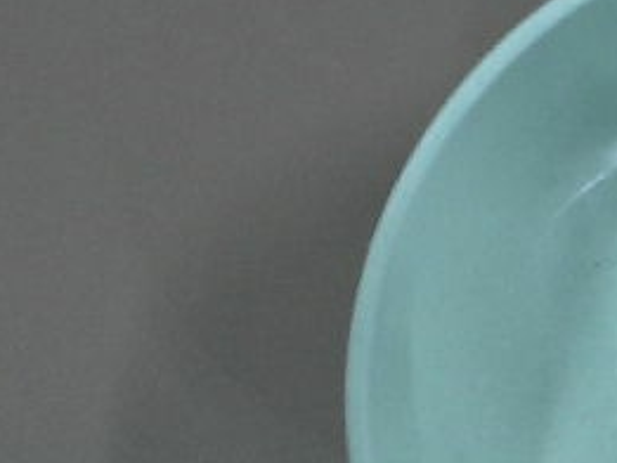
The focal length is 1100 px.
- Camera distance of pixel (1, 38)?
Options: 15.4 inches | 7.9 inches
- 7.9 inches
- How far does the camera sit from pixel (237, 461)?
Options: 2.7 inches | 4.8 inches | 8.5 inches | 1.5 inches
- 8.5 inches
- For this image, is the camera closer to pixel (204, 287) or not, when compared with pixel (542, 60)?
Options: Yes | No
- No
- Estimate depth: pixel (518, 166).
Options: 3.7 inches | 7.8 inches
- 7.8 inches
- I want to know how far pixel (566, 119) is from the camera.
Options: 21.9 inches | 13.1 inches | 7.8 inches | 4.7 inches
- 7.8 inches
